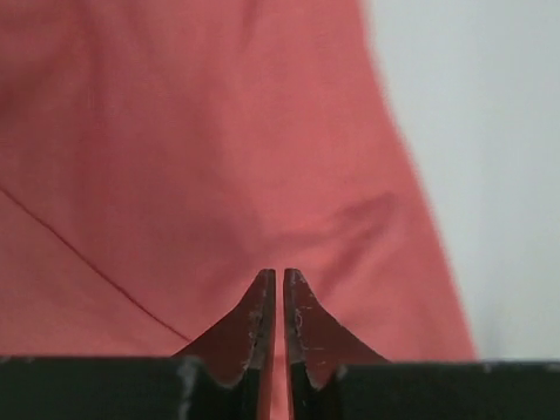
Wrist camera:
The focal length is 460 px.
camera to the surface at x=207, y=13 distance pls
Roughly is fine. The depth of the surface at x=207, y=13 is 0.15 m.
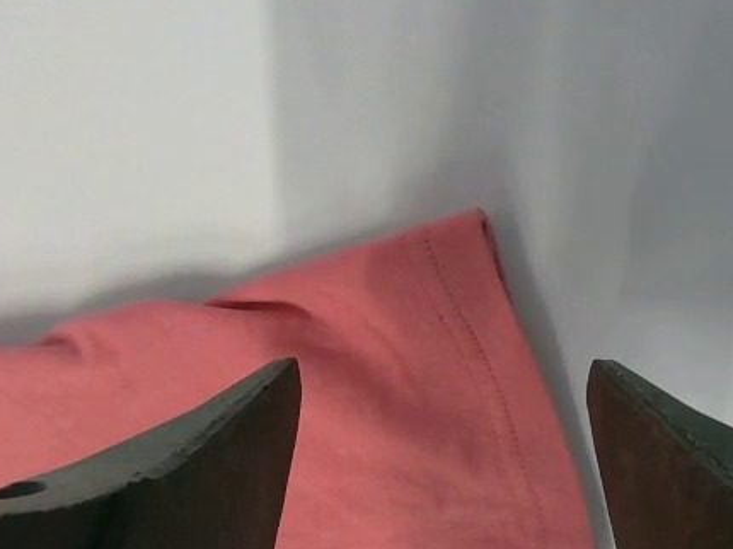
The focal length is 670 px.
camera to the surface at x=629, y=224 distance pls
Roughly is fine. The depth of the surface at x=629, y=224 is 0.16 m.
